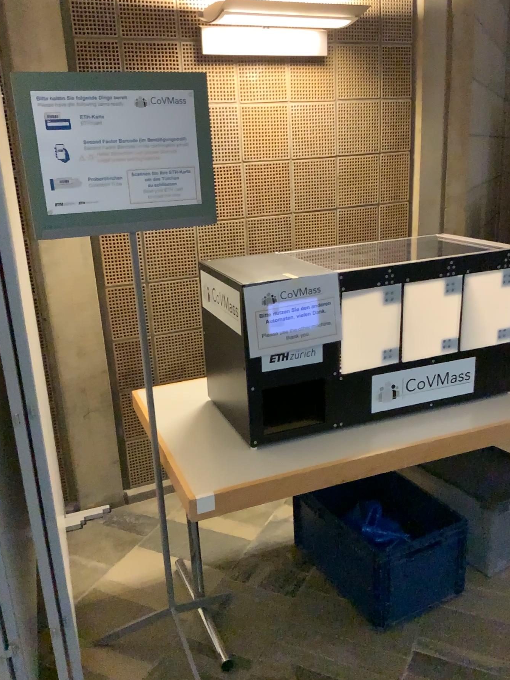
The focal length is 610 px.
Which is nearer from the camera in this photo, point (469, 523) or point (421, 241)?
point (469, 523)

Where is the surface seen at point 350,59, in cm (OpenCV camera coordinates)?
(46, -134, 290)

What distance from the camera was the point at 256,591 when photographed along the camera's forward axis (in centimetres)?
231

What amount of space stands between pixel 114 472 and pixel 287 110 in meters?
1.90

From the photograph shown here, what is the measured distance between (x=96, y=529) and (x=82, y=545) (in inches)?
5.0

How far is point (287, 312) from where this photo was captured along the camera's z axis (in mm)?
1756

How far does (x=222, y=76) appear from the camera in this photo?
2674mm

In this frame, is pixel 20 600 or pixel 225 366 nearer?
pixel 20 600

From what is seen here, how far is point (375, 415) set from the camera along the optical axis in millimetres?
1988

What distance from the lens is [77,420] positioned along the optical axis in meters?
2.79

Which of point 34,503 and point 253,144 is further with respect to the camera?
point 253,144

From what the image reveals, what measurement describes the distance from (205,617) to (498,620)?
103 cm

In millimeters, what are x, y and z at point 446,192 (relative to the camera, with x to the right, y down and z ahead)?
(1044, -798, 3294)

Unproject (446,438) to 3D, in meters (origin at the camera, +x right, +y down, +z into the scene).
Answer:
(0.61, 0.31, 1.92)

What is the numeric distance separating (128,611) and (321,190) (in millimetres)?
2066

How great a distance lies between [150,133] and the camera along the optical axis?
1614mm

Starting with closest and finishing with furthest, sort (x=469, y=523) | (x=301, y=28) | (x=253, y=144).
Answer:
(x=469, y=523), (x=301, y=28), (x=253, y=144)

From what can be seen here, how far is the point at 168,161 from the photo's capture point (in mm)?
1646

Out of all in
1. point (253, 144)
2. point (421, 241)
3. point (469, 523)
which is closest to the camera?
point (469, 523)

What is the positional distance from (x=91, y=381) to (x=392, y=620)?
1.59 metres

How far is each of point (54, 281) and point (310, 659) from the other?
1765 millimetres

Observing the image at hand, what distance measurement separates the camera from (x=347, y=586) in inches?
87.7

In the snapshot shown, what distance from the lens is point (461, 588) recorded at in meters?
2.27
